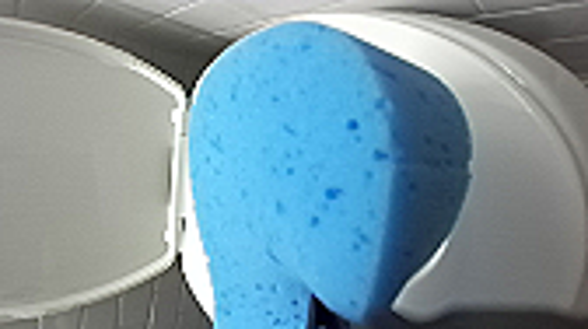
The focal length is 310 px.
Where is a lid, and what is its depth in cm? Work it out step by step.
Pixel: (89, 134)
Opposite edges: (92, 43), (92, 299)
Apparent span = 299 - 43 = 256 px
Real span: about 35.3 cm
Depth = focal length * real span / apparent span = 310 * 35.3 / 256 = 42.7 cm
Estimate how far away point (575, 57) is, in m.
0.337
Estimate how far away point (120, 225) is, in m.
0.459
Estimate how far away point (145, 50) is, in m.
0.690
